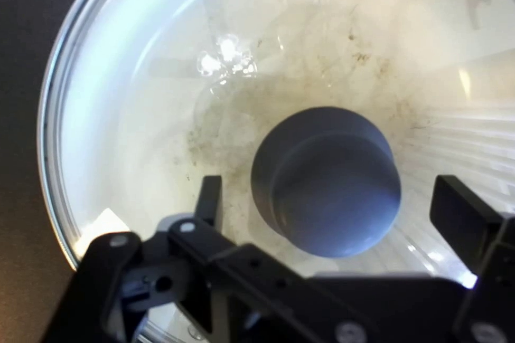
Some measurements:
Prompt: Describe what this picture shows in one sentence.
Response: A black gripper is positioned over a smudged, clear glass lid with a metal rim and a dark round knob in the middle.

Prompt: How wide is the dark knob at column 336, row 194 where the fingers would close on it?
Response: 63 mm

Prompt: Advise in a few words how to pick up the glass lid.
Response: Grip its central knob gently.

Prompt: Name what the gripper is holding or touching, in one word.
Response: Nothing

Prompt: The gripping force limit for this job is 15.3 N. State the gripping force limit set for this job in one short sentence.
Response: The gripping force limit is 15.3 N.

